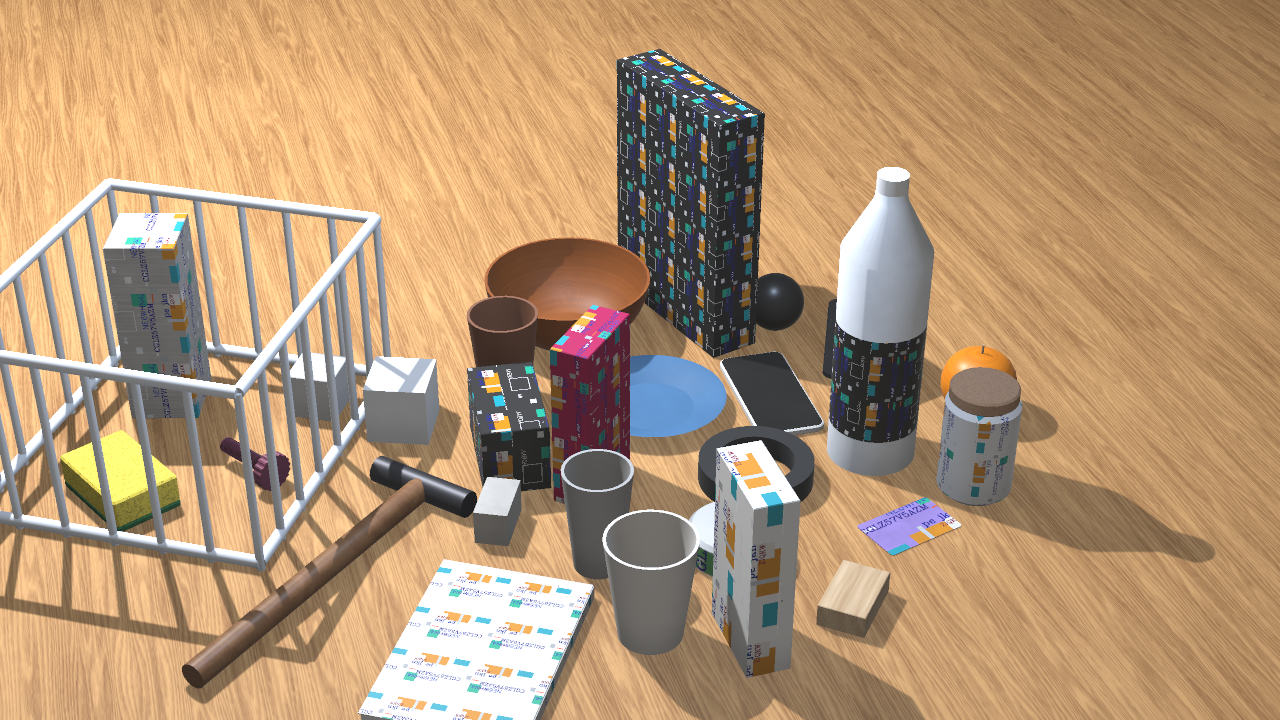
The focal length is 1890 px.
Q1. Please tell me the depth of the ball @ (x=778, y=301) as seen from the camera. Answer in m.
A1. About 2.06 metres

Q2. Compute the depth of the spot at pixel (x=585, y=321) in camera coordinates. Answer in m.
A2. About 1.78 metres

Q3. Less than 4 metres between the lens and the plate @ (x=672, y=396)? Write 1 for yes and 0 for no.
A3. 1

Q4. Report the depth value at the phone @ (x=771, y=393). Answer in m.
A4. About 1.98 metres

Q5. What is the depth value of the spot at pixel (x=841, y=391), in m?
A5. About 1.84 metres

Q6. distance from camera to the box @ (x=509, y=424), in m?
A6. About 1.82 metres

Q7. The ball @ (x=778, y=301) from the phone @ (x=771, y=393), distance, in m?
A7. About 0.13 metres

